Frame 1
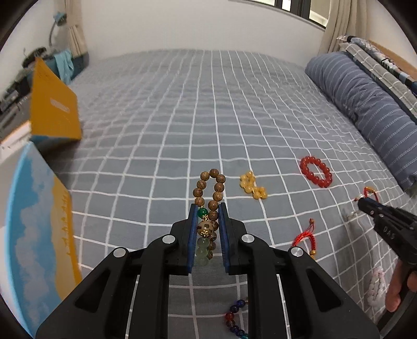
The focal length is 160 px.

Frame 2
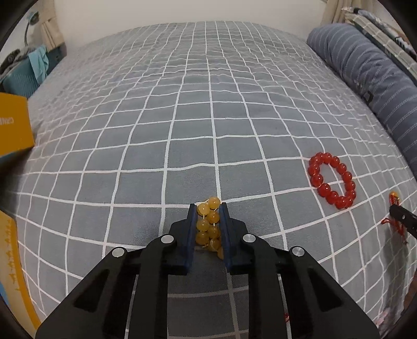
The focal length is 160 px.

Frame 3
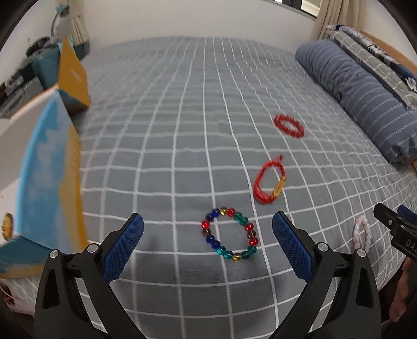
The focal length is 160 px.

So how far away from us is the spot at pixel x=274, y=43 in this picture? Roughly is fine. about 0.79 m
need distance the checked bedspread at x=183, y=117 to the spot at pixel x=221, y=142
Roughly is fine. about 0.10 m
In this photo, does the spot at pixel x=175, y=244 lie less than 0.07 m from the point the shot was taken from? no
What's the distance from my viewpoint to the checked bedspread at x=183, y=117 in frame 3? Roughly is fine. about 0.29 m
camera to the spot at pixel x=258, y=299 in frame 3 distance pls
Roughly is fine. about 0.12 m
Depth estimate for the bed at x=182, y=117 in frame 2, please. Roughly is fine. about 0.20 m
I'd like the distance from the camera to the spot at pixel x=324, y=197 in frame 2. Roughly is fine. about 0.13 m
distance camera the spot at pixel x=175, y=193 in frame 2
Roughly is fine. about 0.13 m
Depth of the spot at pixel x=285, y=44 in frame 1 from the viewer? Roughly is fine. about 0.71 m
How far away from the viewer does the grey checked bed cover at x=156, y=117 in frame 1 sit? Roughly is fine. about 0.34 m
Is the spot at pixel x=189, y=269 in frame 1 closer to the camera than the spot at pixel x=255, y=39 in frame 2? yes
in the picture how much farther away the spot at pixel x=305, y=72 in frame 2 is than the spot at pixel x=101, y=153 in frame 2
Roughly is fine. about 0.20 m
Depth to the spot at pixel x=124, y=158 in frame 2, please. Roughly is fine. about 0.16 m
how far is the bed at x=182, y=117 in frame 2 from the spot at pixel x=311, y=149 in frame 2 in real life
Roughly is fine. about 0.17 m
